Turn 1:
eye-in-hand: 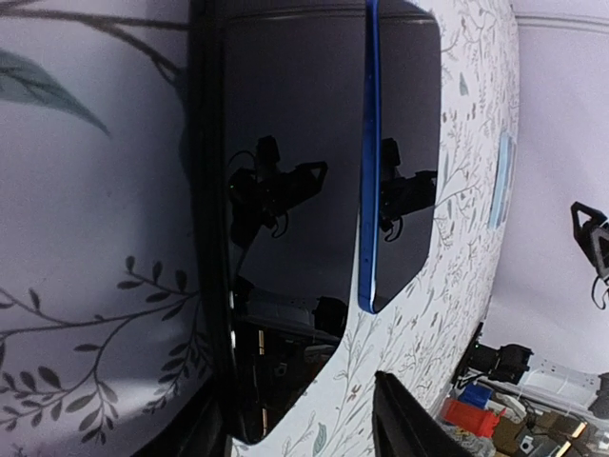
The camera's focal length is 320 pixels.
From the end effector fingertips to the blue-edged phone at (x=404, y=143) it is 10.5 centimetres.
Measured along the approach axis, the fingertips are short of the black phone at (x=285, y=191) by 2.0 centimetres.
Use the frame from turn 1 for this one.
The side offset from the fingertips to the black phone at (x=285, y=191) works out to 0.5 centimetres left.
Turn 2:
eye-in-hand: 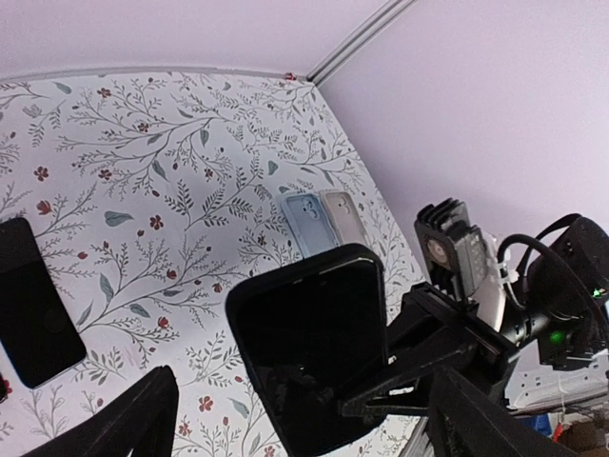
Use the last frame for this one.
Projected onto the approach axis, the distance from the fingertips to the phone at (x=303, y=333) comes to 4.3 centimetres.
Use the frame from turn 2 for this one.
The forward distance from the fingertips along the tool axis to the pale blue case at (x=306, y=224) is 37.7 centimetres.
